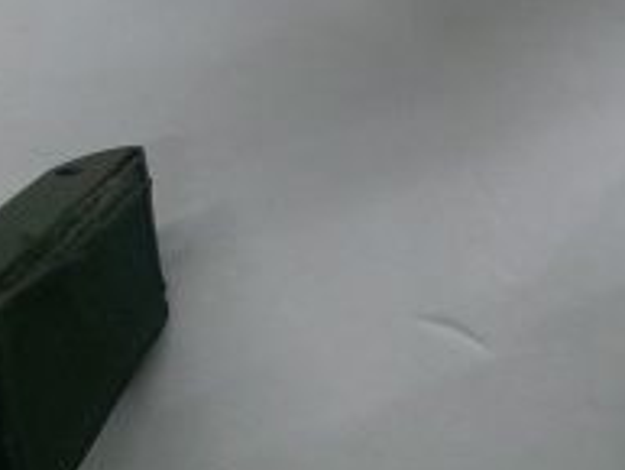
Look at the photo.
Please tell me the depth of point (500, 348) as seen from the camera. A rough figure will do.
Approximately 10 cm.
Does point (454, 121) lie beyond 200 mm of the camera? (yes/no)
No.
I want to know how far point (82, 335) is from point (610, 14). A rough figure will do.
Approximately 10 cm.
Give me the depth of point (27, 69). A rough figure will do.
Approximately 12 cm.
